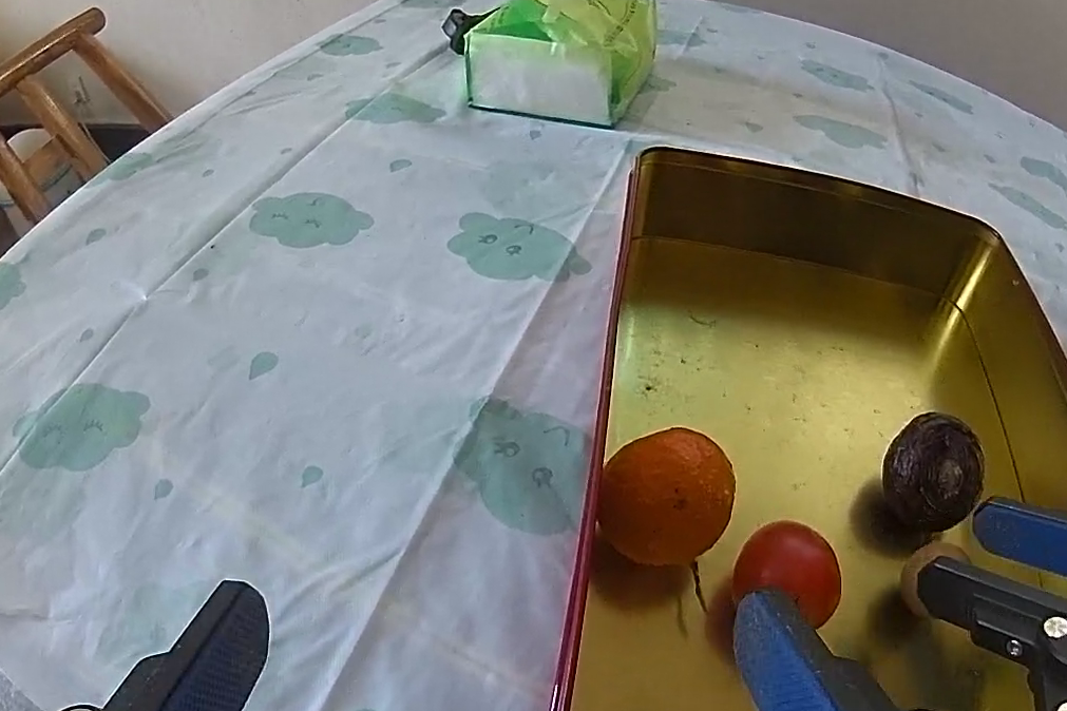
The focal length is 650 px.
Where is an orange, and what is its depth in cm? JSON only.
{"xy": [668, 487], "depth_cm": 16.0}
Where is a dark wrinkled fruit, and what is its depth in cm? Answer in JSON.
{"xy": [932, 463], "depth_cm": 17.5}
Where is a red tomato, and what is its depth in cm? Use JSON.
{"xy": [780, 554], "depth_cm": 15.6}
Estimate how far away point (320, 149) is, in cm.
34.4
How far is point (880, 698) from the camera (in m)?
0.074
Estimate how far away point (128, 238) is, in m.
0.299
